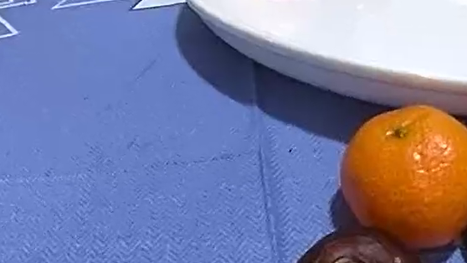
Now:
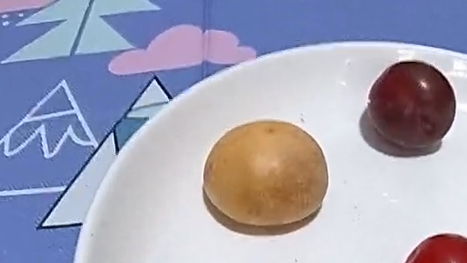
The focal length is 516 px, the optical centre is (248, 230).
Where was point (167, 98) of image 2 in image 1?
out of view
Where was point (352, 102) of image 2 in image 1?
out of view
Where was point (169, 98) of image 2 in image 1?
out of view
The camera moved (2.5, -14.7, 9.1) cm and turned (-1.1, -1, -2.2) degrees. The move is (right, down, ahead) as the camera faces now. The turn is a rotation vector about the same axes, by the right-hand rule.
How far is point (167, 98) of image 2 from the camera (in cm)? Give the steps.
Same point in image 1: out of view, so can't triangulate
Depth by eye ≈ 26.6 cm
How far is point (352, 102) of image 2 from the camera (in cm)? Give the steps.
Same point in image 1: out of view, so can't triangulate
Depth by eye ≈ 24.0 cm
